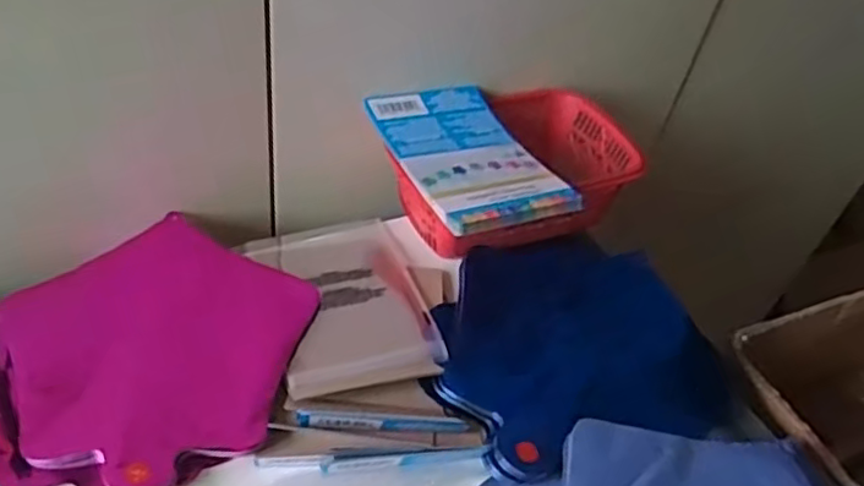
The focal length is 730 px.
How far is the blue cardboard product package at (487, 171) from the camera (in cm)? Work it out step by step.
Endpoints: (365, 99), (582, 209)
Actual span ~ 20.1 cm
Span in the image = sqrt((582 - 365)**2 + (209 - 99)**2) = 243 px
Distance = focal length * actual span / span in the image = 730 * 20.1 / 243 = 60.4 cm
